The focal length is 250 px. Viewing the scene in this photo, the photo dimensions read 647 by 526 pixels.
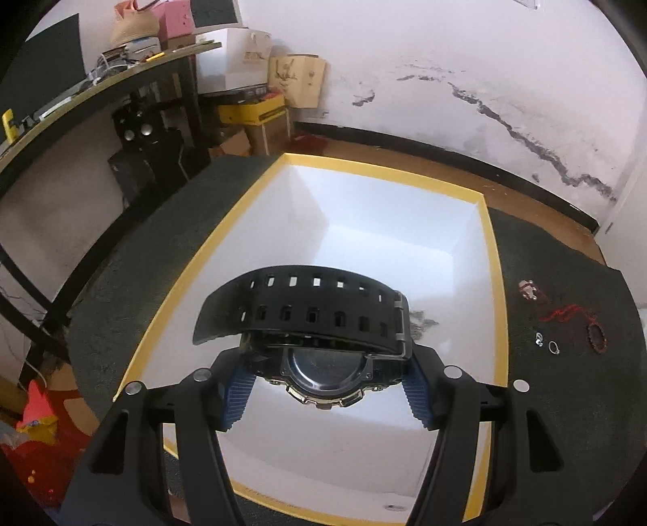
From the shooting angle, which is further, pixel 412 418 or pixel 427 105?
pixel 427 105

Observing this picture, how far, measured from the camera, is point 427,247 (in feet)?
1.02

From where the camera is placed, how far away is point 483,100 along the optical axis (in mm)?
960

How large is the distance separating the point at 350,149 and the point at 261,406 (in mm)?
1507

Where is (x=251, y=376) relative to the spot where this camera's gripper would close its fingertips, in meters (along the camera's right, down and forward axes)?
(-0.031, 0.014, -0.035)

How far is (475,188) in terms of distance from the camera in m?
1.21

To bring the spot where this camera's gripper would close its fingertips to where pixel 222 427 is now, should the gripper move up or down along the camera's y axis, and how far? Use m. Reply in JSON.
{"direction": "down", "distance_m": 0.019}

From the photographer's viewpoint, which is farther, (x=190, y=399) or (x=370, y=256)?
(x=370, y=256)

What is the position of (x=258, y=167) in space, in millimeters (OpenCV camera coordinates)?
(-132, -190, 462)

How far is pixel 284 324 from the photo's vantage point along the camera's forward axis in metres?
0.07

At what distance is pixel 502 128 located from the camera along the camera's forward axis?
40.27 inches

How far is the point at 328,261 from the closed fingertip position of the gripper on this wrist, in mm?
176

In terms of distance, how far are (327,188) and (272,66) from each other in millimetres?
1399

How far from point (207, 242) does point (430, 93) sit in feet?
4.82

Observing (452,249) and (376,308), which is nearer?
(376,308)

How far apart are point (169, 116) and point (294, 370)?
3.772 feet

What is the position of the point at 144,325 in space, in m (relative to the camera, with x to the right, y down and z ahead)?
(-0.225, 0.079, 0.243)

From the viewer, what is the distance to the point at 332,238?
0.32 m

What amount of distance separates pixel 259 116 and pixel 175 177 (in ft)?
1.59

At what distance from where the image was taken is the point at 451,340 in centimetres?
23.4

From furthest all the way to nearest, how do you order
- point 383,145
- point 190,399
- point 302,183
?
point 383,145 → point 302,183 → point 190,399

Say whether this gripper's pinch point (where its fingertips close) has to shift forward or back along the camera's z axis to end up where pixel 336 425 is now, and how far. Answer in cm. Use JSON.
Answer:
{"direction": "forward", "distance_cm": 5.7}

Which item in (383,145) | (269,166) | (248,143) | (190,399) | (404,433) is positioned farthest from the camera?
(383,145)

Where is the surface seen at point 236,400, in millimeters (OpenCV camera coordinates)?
(-32, 51, 77)

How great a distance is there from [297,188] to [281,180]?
1.31 inches

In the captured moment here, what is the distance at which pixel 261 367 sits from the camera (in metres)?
0.10

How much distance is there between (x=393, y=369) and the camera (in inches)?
3.71
